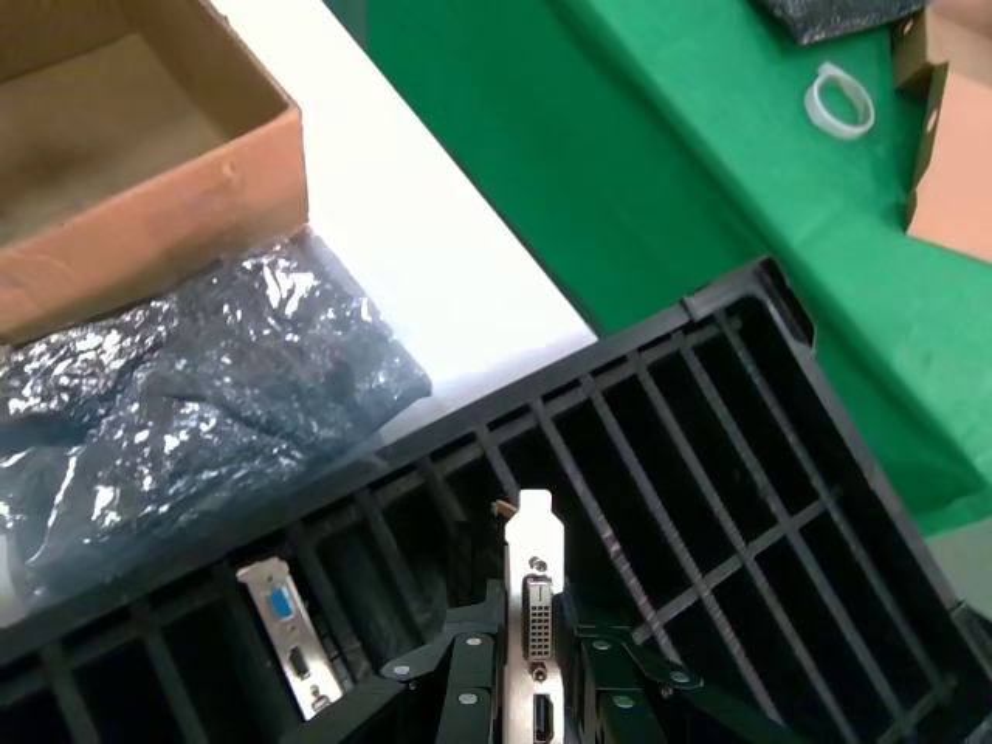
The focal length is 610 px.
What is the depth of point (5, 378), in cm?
32.7
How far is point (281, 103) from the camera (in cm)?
34.9
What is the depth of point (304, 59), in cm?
54.7
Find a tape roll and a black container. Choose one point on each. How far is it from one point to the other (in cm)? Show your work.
Tape roll: pixel (837, 101), depth ~ 73.8 cm
Black container: pixel (651, 332), depth ~ 38.4 cm
Offset in the image plane ~ 44.5 cm
Depth offset = 73.8 - 38.4 = 35.4 cm
Total distance = sqrt(offset in the image plane**2 + depth offset**2) = sqrt(44.5**2 + 35.4**2) = 56.9 cm
